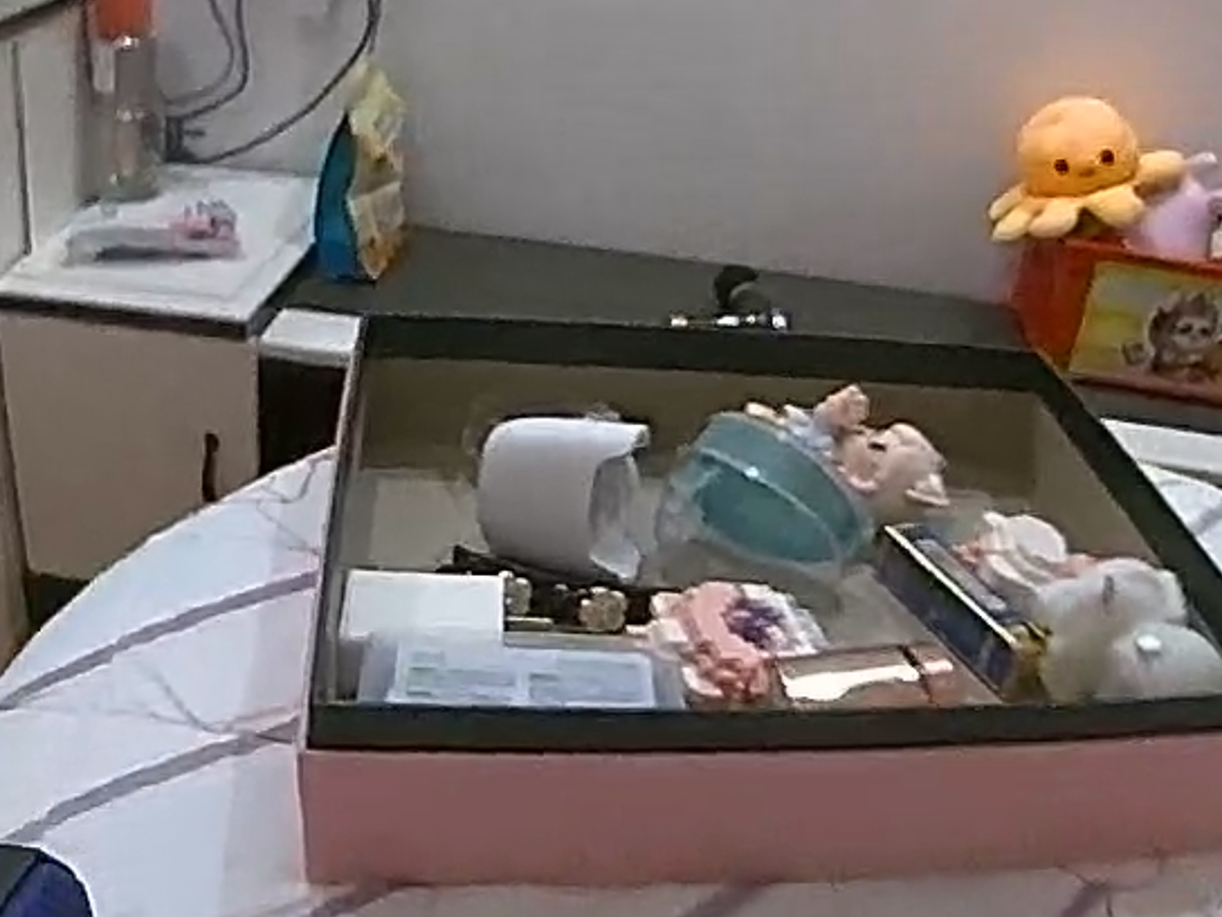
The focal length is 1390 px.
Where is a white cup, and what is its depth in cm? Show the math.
Location: (560, 479)
Edge pixels: (475, 498), (648, 498)
Apparent span = 648 − 475 = 173 px
Actual span ≈ 5.9 cm
Distance = focal length × actual span ÷ apparent span = 1390 × 5.9 ÷ 173 = 47.4 cm
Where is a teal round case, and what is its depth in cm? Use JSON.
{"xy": [769, 509], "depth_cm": 44.6}
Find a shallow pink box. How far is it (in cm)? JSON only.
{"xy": [791, 805], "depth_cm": 34.5}
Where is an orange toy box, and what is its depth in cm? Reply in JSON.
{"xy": [1184, 329], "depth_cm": 138.0}
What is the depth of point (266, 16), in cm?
149.4
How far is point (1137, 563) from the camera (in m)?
0.424
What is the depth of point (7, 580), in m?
1.403
